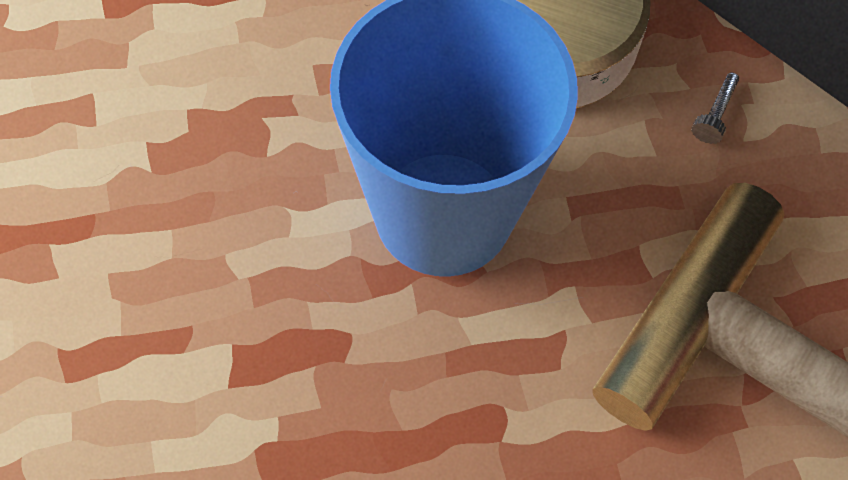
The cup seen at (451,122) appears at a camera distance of 43.1 cm.
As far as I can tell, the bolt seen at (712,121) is 44.8 cm from the camera.
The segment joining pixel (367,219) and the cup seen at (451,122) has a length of 5.6 cm.
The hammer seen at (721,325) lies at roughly 39.8 cm from the camera.
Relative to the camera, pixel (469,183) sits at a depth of 44.4 cm.
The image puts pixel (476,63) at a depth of 39.8 cm.
